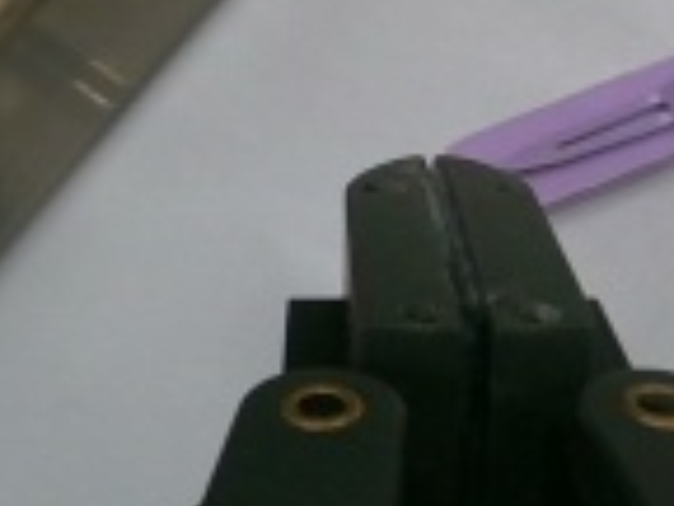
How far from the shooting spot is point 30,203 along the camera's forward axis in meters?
0.158

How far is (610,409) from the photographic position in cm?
7.2

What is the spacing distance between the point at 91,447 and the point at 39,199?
0.132 ft

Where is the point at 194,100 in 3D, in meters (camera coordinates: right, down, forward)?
(-0.023, -0.025, 0.165)

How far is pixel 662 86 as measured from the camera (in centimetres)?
15.1

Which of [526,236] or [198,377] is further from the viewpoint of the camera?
[198,377]

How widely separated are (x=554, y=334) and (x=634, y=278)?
7.4 centimetres

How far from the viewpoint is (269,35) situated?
0.551ft

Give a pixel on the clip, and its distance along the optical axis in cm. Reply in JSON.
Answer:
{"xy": [634, 128], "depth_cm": 14.9}

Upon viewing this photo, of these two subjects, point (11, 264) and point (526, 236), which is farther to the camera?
point (11, 264)

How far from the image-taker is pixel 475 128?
0.516 ft

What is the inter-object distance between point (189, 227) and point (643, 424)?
99 millimetres

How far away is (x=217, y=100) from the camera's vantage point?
165 millimetres

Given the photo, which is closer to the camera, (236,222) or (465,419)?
(465,419)

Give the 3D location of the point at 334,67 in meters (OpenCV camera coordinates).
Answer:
(0.000, -0.030, 0.164)

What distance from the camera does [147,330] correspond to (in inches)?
6.01

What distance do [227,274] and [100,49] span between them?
0.128 feet

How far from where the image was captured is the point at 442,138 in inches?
6.21
